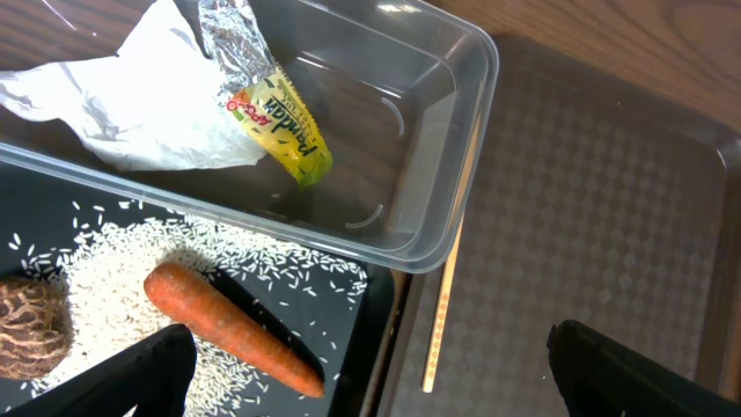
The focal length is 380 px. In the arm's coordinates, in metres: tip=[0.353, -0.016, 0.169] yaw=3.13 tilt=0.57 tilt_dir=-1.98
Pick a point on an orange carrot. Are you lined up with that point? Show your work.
Orange carrot: at (197, 306)
Spot straight below the gripper: (311, 271)
Error right in the picture ≈ -0.069 m
Error up in the picture ≈ -0.017 m
Picture right, in the arm's axes = (cos(yaw), sin(yaw)) = (cos(3.13), sin(3.13)) = (-1.000, 0.012)
Picture up, in the arm's axes = (-sin(yaw), cos(yaw)) = (-0.012, -1.000)
Move = error right × picture right + error up × picture up = -0.069 × (-1.000, 0.012) + (-0.017) × (-0.012, -1.000) = (0.069, 0.016) m
Goal = tip + move = (0.353, -0.016) + (0.069, 0.016) = (0.422, 0.000) m
Length of the move = √(0.069² + 0.016²) = 0.071 m
Lined up (within 0.02 m)? 0.071 ≥ 0.02, so no
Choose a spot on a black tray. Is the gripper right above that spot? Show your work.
Black tray: at (37, 210)
Spot straight below the gripper: (311, 271)
Error right in the picture ≈ -0.168 m
Error up in the picture ≈ 0.039 m
Picture right, in the arm's axes = (cos(yaw), sin(yaw)) = (cos(3.13), sin(3.13)) = (-1.000, 0.012)
Picture up, in the arm's axes = (-sin(yaw), cos(yaw)) = (-0.012, -1.000)
Move = error right × picture right + error up × picture up = -0.168 × (-1.000, 0.012) + 0.039 × (-0.012, -1.000) = (0.168, -0.041) m
Goal = tip + move = (0.353, -0.016) + (0.168, -0.041) = (0.521, -0.057) m
Length of the move = √(0.168² + (-0.041)²) = 0.173 m
Lined up (within 0.02 m)? 0.173 ≥ 0.02, so no
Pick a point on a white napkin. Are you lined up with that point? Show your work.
White napkin: at (132, 99)
Spot straight below the gripper: (311, 271)
Error right in the picture ≈ -0.114 m
Error up in the picture ≈ 0.110 m
Picture right, in the arm's axes = (cos(yaw), sin(yaw)) = (cos(3.13), sin(3.13)) = (-1.000, 0.012)
Picture up, in the arm's axes = (-sin(yaw), cos(yaw)) = (-0.012, -1.000)
Move = error right × picture right + error up × picture up = -0.114 × (-1.000, 0.012) + 0.110 × (-0.012, -1.000) = (0.113, -0.111) m
Goal = tip + move = (0.353, -0.016) + (0.113, -0.111) = (0.466, -0.127) m
Length of the move = √(0.113² + (-0.111)²) = 0.158 m
Lined up (within 0.02 m)? 0.158 ≥ 0.02, so no
